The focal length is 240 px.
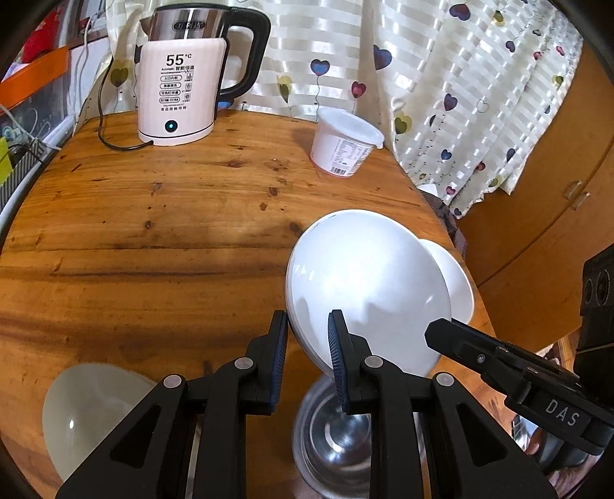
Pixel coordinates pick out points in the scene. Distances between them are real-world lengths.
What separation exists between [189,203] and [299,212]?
14.0 centimetres

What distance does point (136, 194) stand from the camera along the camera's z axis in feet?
0.764

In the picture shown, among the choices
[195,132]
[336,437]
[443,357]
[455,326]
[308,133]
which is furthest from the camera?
[308,133]

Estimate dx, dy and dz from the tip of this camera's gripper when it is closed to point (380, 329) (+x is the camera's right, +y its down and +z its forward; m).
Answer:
(0.053, 0.016, 0.023)

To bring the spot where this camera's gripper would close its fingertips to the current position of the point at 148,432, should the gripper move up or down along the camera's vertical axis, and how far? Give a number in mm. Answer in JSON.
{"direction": "down", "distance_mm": 19}

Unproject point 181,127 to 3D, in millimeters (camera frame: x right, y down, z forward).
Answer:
(-192, -202, 289)

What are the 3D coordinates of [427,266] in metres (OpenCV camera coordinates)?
(0.087, 0.007, 0.152)

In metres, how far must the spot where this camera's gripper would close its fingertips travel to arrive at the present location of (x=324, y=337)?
0.019

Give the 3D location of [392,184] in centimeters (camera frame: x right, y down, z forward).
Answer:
(17.6, -14.9, 43.9)

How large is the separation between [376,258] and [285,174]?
0.764 feet

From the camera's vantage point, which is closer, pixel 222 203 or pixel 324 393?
pixel 324 393

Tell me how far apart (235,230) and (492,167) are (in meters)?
0.934

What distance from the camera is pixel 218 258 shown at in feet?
0.741

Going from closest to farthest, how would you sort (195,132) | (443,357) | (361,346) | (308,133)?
(361,346) → (443,357) → (195,132) → (308,133)

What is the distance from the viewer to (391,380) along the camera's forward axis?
0.067m

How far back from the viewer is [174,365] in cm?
15.6

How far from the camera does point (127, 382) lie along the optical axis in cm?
10.9

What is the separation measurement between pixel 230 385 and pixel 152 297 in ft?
0.530

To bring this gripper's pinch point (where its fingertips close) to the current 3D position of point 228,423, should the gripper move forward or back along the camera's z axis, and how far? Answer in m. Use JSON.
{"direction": "back", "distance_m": 0.080}

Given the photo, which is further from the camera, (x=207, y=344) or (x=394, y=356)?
(x=207, y=344)

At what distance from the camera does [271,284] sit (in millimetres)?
230

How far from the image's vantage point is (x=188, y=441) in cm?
5.1

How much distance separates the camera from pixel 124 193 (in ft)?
0.745

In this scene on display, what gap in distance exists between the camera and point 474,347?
3.67 inches

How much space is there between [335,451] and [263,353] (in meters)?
0.151

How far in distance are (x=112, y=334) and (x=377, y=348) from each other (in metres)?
0.217

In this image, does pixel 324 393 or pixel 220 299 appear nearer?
pixel 324 393
